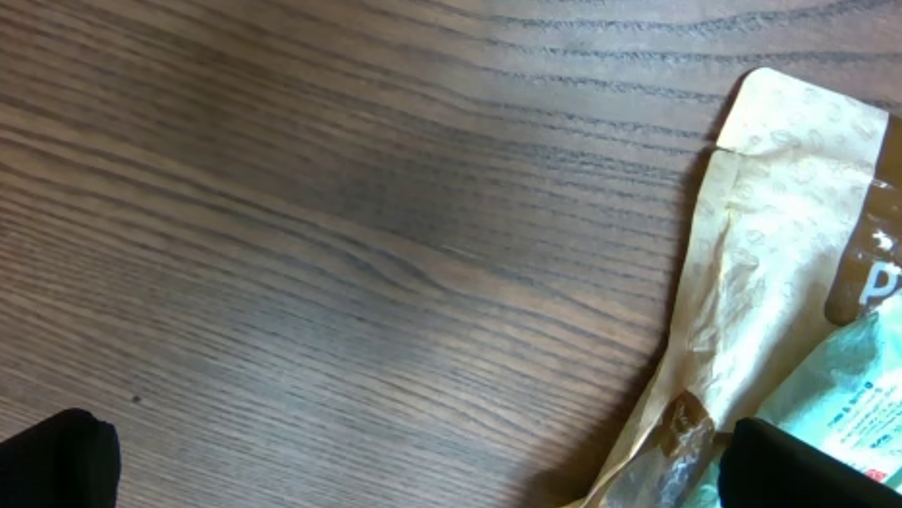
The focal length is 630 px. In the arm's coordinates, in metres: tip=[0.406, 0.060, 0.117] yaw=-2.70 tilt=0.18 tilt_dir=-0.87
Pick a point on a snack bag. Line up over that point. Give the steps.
Snack bag: at (852, 213)
Going straight down, the gripper lands at: (424, 225)
Gap right in the image: about 0.130 m
Gap up in the image: about 0.011 m
Image right, in the arm's axes = (cos(yaw), sin(yaw)) = (cos(-2.70), sin(-2.70)) = (-0.904, -0.427)
Image up, in the arm's axes = (-sin(yaw), cos(yaw)) = (0.427, -0.904)
Move = gap right * image right + gap up * image up = 0.130 * (-0.904, -0.427) + 0.011 * (0.427, -0.904) = (-0.113, -0.065) m
New position = tip + move = (0.406, 0.060) + (-0.113, -0.065) = (0.293, -0.005) m
Length of the move = sqrt((-0.113)^2 + (-0.065)^2) = 0.130 m
Lined up to begin with (within 0.02 m)? 0.130 >= 0.02, so no
